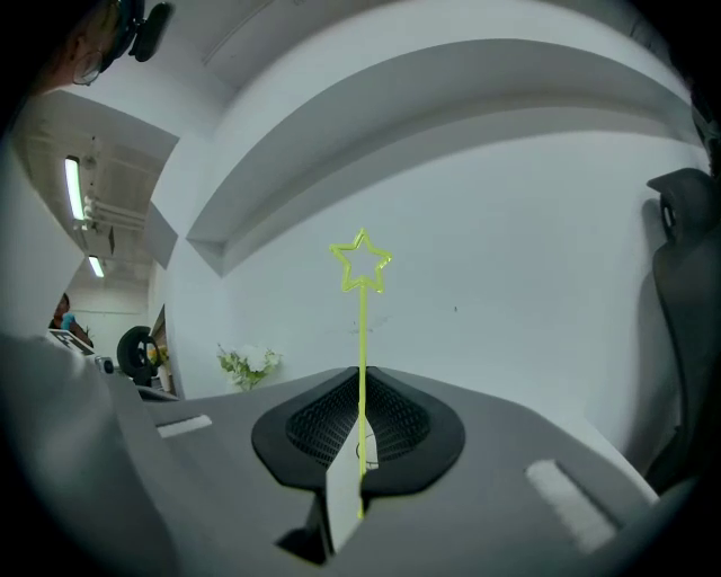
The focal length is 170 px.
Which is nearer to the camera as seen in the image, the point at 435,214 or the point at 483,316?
the point at 483,316

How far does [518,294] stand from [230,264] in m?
0.82

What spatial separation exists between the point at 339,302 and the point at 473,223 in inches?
11.26

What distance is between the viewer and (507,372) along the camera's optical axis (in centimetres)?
20.4

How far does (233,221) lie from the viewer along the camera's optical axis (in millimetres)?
498

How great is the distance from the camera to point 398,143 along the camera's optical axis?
310 mm

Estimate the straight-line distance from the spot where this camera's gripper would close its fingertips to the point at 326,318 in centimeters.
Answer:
25.2

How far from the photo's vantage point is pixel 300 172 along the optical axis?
40.2 cm

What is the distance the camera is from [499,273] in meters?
0.23

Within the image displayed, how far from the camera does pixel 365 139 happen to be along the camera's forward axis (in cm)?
34.1

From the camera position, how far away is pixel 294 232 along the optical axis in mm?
410

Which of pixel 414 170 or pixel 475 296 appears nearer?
pixel 475 296

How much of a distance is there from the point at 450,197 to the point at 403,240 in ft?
0.38

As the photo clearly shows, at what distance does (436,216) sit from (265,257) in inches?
17.83

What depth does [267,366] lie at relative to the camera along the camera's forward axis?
0.33 m

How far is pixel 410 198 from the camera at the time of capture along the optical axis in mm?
294

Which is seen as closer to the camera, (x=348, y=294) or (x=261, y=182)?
(x=348, y=294)

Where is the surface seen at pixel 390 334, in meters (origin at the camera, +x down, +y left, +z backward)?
(0.085, -0.050, -0.292)

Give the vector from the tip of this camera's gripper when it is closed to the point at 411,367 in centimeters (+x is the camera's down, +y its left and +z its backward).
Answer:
(8.8, -9.2, -16.3)

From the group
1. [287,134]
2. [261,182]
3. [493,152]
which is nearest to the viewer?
[493,152]

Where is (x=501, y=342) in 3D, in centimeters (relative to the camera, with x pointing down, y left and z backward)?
(8.8, -21.9, -21.5)

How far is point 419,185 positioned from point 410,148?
10.3 centimetres

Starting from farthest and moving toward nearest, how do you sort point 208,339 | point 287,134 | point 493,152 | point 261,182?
point 208,339 → point 261,182 → point 287,134 → point 493,152

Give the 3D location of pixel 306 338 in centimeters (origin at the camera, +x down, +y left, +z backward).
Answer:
(12.0, 12.5, -36.6)

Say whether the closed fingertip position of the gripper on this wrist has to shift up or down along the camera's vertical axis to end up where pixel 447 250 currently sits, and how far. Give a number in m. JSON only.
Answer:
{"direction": "up", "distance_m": 0.111}

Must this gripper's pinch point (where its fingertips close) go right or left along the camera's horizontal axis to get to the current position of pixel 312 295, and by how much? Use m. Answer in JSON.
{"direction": "left", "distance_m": 0.103}

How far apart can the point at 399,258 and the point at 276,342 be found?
367mm
